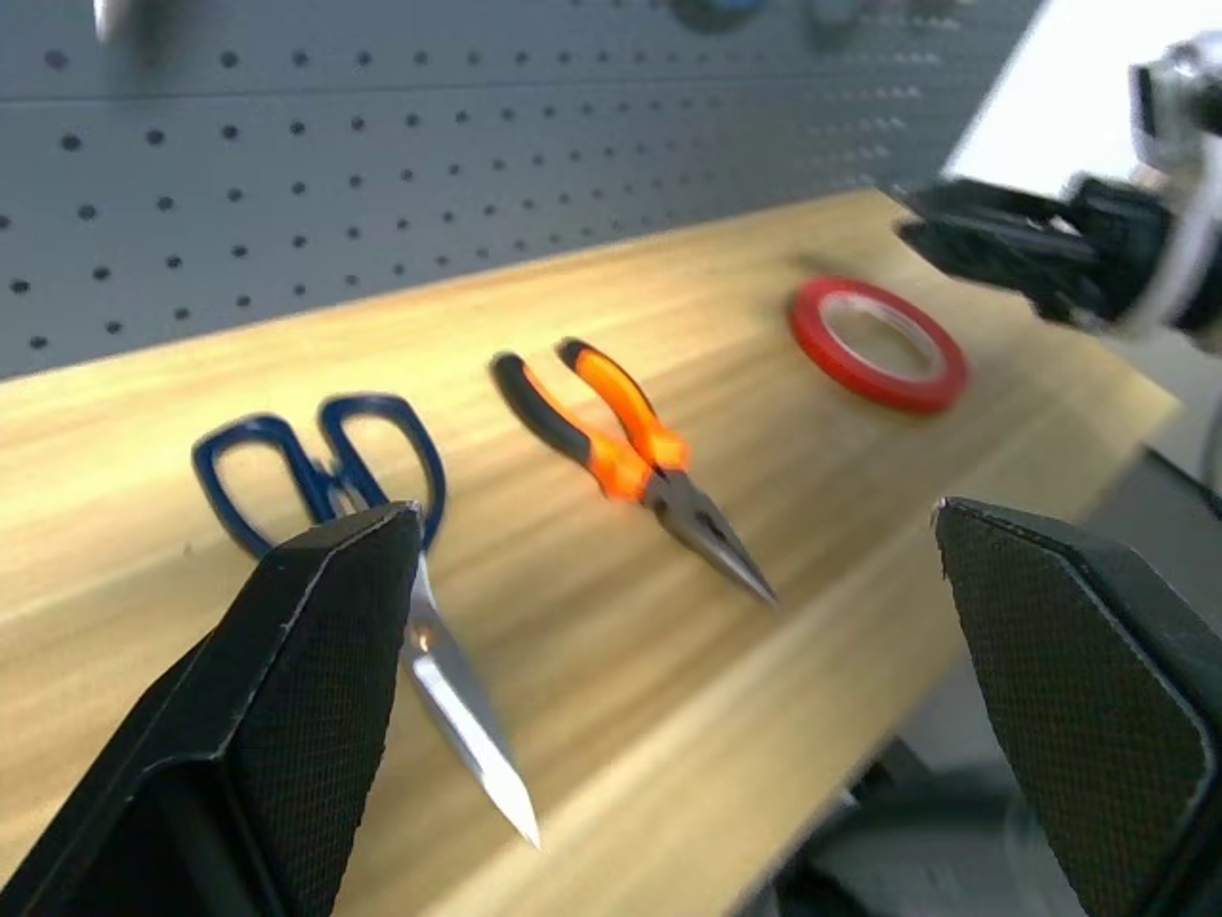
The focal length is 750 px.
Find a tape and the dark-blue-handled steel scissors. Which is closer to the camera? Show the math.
Tape: at (930, 390), depth ~ 43.2 cm
Dark-blue-handled steel scissors: at (319, 482), depth ~ 27.8 cm
Depths: 27.8 < 43.2
Answer: dark-blue-handled steel scissors
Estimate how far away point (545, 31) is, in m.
0.321
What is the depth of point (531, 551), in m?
0.299
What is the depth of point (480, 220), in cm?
37.5
